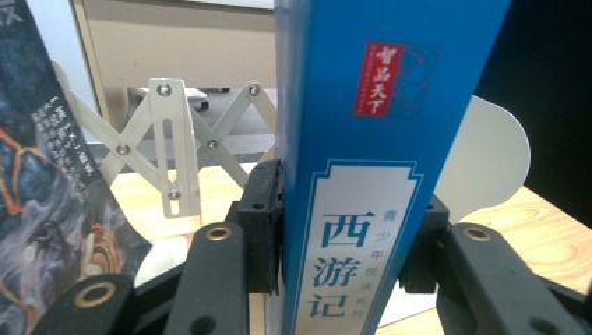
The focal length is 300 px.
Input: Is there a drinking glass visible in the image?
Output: No, there is no drinking glass visible in the image.
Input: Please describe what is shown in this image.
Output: A dark gripper holds a blue book with Chinese characters on its spine above a light wooden surface, with an expandable metal bookend and another dark, illustrated item nearby.
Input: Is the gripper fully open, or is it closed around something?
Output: Closed around an object
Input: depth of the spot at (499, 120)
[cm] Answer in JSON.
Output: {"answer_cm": 21}
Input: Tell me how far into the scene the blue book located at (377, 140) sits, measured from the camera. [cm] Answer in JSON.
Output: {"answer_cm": 6}
